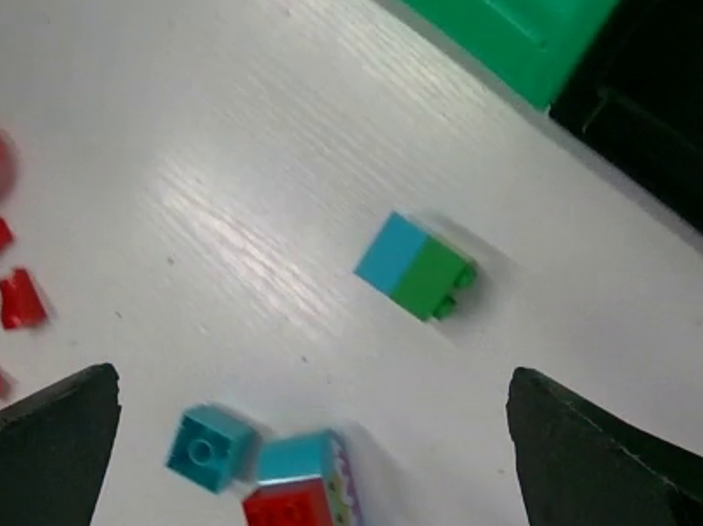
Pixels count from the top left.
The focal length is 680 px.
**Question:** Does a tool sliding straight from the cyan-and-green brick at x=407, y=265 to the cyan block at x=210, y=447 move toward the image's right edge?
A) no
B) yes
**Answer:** A) no

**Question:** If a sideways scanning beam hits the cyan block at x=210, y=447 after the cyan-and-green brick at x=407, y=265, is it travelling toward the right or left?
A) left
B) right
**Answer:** A) left

